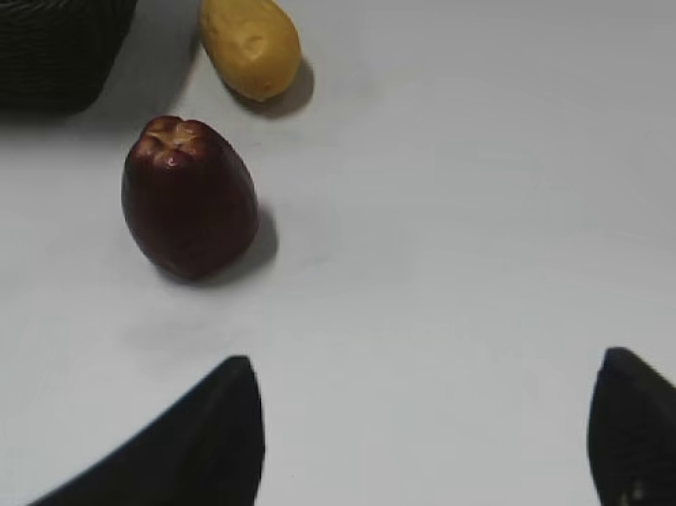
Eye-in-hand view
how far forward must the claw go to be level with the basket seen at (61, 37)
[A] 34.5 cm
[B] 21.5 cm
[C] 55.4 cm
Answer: A
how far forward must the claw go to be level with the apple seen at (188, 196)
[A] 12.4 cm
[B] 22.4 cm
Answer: B
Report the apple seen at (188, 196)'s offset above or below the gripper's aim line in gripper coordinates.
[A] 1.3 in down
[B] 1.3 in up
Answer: A
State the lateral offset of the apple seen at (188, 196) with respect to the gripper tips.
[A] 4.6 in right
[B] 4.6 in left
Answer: B
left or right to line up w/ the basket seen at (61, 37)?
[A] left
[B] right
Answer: A
